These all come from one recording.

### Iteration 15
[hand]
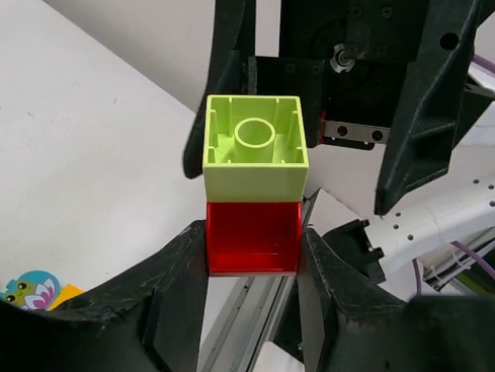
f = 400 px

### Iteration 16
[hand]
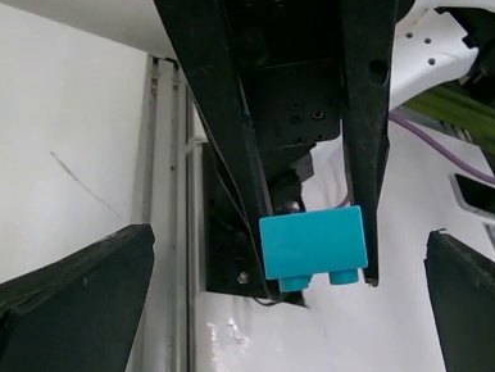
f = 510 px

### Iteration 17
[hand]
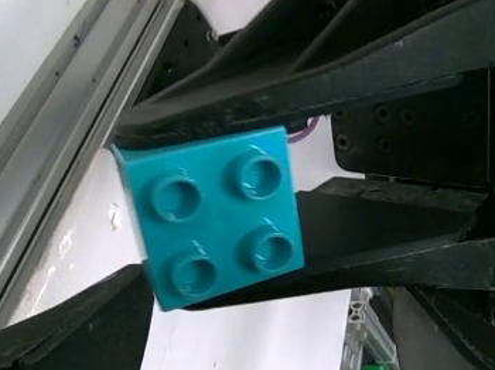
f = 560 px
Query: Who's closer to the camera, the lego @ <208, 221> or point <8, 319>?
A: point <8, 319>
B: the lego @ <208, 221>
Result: B
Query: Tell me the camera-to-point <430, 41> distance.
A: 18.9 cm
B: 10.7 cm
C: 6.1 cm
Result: B
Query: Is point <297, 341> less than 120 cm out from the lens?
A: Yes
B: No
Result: A
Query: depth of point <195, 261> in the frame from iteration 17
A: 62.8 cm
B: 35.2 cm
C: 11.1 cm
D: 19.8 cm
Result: C
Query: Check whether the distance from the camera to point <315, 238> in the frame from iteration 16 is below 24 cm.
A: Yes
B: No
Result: A
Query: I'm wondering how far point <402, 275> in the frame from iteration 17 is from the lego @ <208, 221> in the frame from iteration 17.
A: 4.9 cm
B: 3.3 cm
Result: A
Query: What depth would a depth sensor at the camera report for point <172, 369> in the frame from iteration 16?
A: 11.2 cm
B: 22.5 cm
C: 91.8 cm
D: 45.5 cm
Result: D
